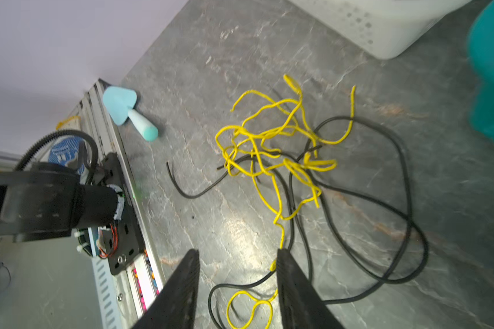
the white basket at (381, 21) is the destination; in depth from the camera, the blue toy trowel at (119, 98) goes closer
For the blue toy trowel at (119, 98) to get to the white basket at (381, 21), it must be dragged across the image to the right.
